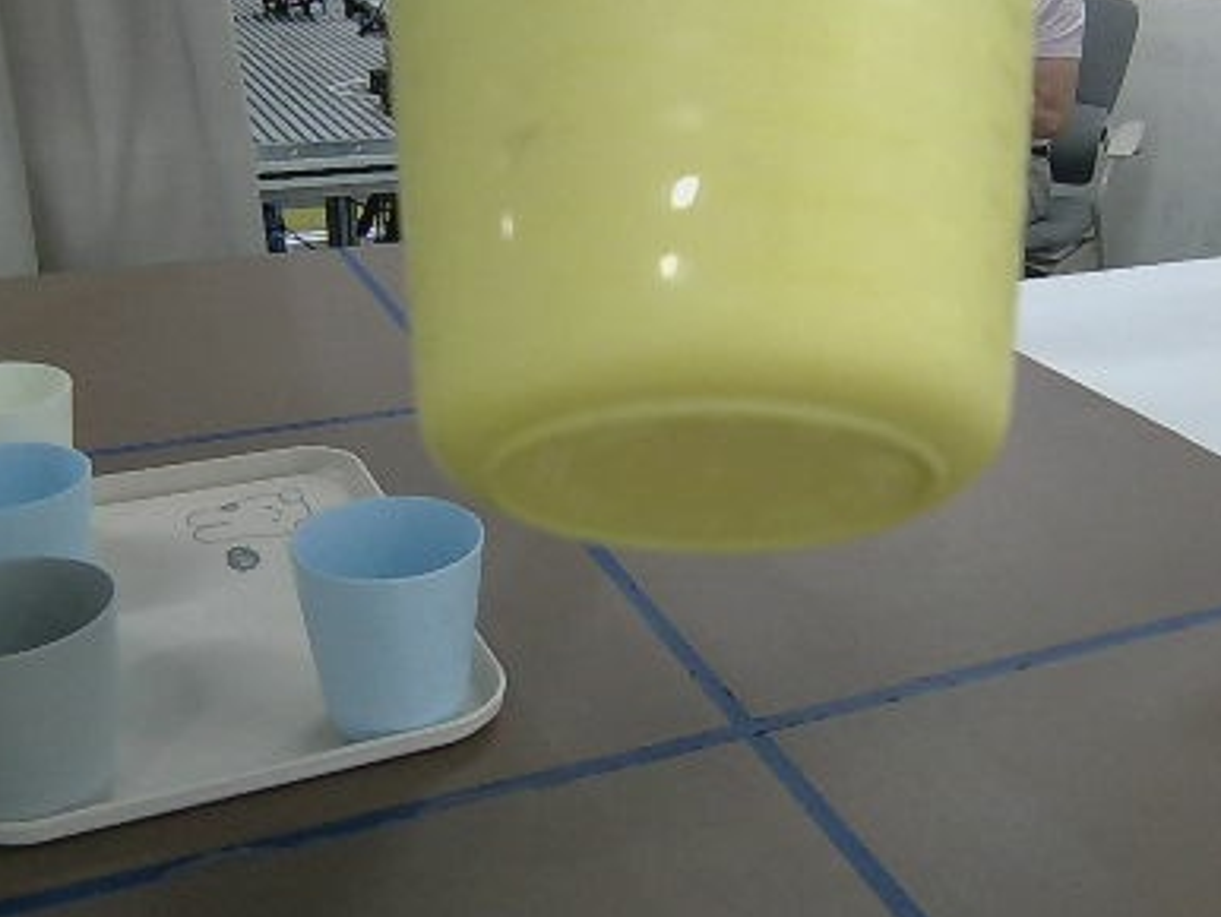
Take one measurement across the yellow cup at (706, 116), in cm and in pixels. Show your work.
Actual size ≈ 7.2 cm
Endpoints: (400, 116), (1026, 116)
Size in pixels = 1026 - 400 = 626 px
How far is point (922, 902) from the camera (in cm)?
52.2
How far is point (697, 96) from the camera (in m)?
0.15
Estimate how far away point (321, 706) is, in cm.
62.3
